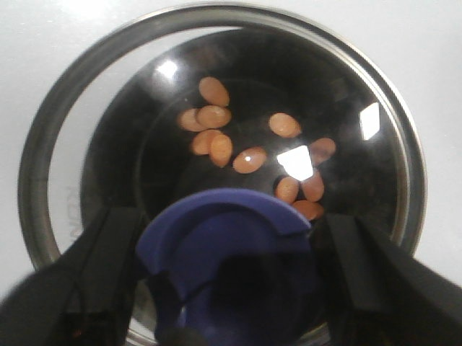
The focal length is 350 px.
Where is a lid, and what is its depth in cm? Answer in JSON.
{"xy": [313, 131], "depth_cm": 25.4}
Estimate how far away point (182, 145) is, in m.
0.256
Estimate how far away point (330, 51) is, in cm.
18.5
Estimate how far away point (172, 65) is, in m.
0.236
